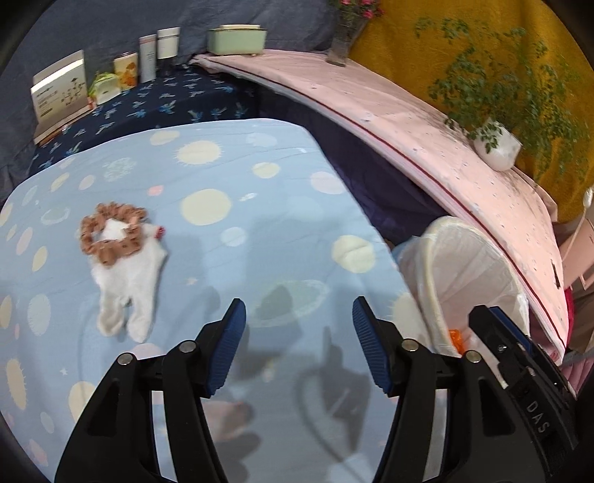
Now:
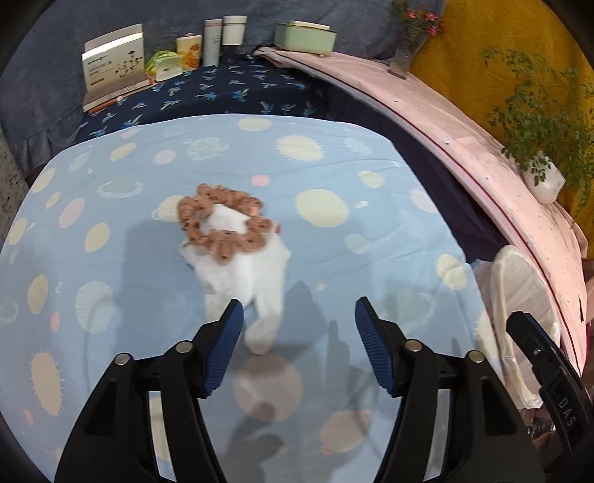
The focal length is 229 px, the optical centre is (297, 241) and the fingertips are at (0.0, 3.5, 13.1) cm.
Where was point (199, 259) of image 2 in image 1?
[94, 266]
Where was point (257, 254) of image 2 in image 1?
[134, 257]
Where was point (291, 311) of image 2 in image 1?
[164, 304]
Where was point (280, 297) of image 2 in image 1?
[153, 292]
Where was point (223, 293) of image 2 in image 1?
[108, 292]
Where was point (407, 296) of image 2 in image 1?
[288, 285]
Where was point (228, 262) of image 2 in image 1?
[111, 266]
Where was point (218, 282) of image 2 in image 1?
[104, 284]
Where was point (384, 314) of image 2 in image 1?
[257, 306]
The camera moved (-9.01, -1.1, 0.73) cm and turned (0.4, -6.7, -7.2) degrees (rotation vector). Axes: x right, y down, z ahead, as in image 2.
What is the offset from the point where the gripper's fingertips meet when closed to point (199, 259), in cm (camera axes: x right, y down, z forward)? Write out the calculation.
In image 1: (94, 266)
Lens distortion: too large to triangulate
Depth ≈ 14.8 cm
Right of the camera ≈ -6.8 cm
Down from the camera ≈ 1.2 cm
From the fingertips = (right, down, depth) - fingertips = (-6.8, 1.2, 14.8) - (0.0, 3.5, 13.1) = (-6.8, -2.3, 1.7) cm
Between the fingers? no
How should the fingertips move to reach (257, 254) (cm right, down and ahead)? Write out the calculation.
In image 1: (134, 257)
Lens distortion: too large to triangulate
Depth ≈ 16.3 cm
Right of the camera = (x - centre x) × depth / focal length = (257 - 297) × 16.3 / 229 = -2.8 cm
Down from the camera = (y - centre y) × depth / focal length = (254 - 241) × 16.3 / 229 = 0.9 cm
From the fingertips = (right, down, depth) - fingertips = (-2.8, 0.9, 16.3) - (0.0, 3.5, 13.1) = (-2.8, -2.6, 3.2) cm
Between the fingers? no
